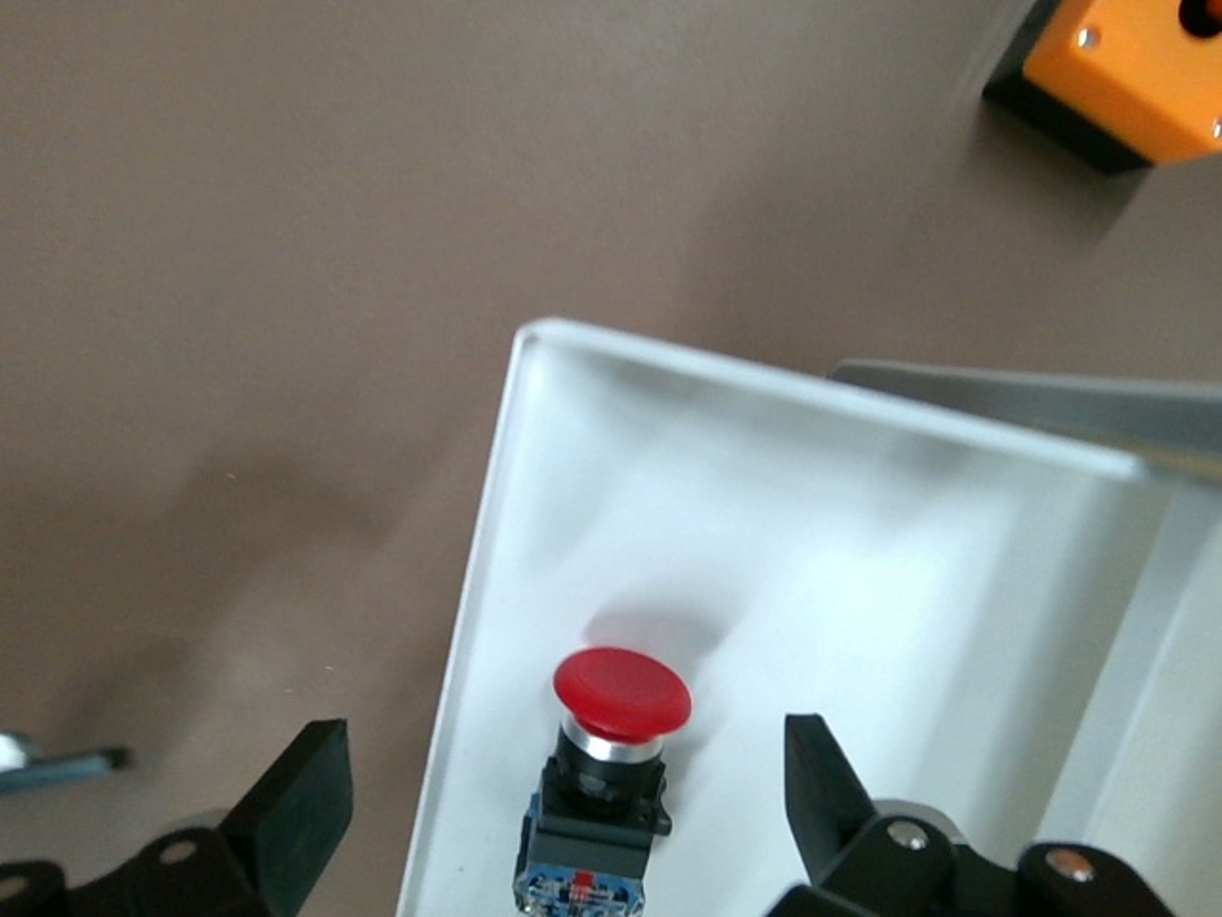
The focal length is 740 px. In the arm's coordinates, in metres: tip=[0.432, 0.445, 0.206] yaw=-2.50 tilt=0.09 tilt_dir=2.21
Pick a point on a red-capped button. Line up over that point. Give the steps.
Red-capped button: at (621, 696)
Where the gripper would land: (576, 631)
Offset right in the picture ≈ 0.013 m
Offset up in the picture ≈ -0.008 m
Picture right, in the arm's axes = (cos(yaw), sin(yaw)) = (cos(-2.50), sin(-2.50)) = (-0.801, -0.598)
Picture up, in the arm's axes = (-sin(yaw), cos(yaw)) = (0.598, -0.801)
Move = offset right × picture right + offset up × picture up = 0.013 × (-0.801, -0.598) + (-0.008) × (0.598, -0.801) = (-0.015, -0.001) m
Target = tip + move = (0.432, 0.445) + (-0.015, -0.001) = (0.417, 0.444) m
Distance to move = √((-0.015)² + (-0.001)²) = 0.015 m
Lined up before the move (within 0.02 m)? 0.015 < 0.02, so yes
